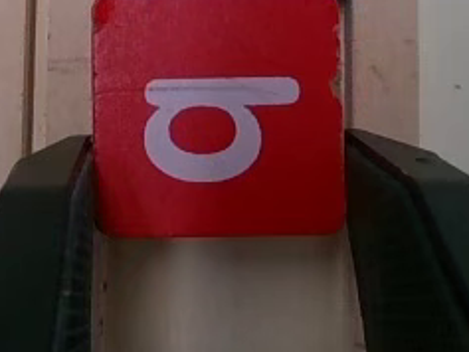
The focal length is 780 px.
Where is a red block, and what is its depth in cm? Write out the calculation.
Position in the image: (218, 117)
Opposite edges: (93, 116), (340, 109)
Span in pixels = √((340 − 93)² + (116 − 109)²) = 247 px
True span ≈ 3.0 cm
Distance = focal length × true span / span in pixels = 780 × 3.0 / 247 = 9.5 cm
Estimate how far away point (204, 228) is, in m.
0.094
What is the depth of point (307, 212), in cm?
9.3
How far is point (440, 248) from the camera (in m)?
0.069
